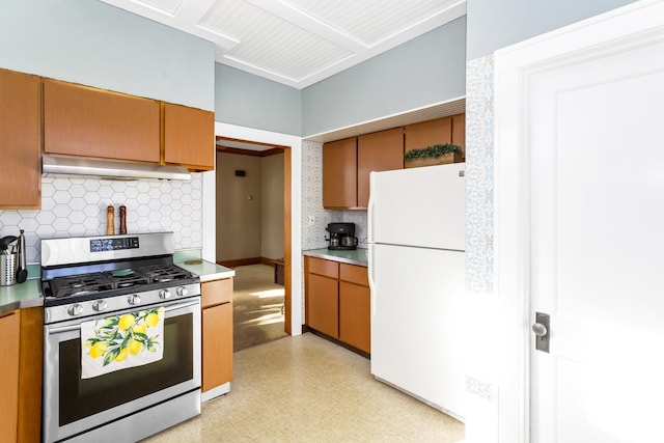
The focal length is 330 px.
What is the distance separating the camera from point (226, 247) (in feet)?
25.2

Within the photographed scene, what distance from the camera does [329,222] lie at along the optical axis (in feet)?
13.3

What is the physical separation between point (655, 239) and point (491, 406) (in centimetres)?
103

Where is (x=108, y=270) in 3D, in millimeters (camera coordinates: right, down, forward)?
(-1577, 344, 2322)

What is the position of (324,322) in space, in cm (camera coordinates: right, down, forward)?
(-8, 109, 358)

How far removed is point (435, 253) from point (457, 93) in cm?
118

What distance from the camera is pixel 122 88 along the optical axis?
2.29 meters

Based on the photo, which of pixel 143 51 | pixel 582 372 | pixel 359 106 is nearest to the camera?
pixel 582 372

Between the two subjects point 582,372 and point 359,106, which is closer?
point 582,372

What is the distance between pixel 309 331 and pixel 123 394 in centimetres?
214

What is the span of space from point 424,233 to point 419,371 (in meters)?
1.00

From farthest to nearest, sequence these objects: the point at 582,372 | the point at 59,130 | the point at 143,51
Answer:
the point at 143,51 → the point at 59,130 → the point at 582,372

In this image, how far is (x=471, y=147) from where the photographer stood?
1.71m

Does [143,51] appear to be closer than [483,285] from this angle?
No

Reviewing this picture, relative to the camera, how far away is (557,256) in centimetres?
148

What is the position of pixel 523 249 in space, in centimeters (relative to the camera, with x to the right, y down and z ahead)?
(89, 13, 152)

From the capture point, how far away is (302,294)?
3.80 meters

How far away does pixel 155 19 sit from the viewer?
94.5 inches

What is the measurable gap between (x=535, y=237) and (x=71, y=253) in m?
2.74

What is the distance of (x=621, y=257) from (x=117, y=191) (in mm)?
3000

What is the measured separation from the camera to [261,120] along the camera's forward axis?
11.2 ft

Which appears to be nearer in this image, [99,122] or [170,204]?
[99,122]

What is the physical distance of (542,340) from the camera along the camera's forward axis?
4.94ft
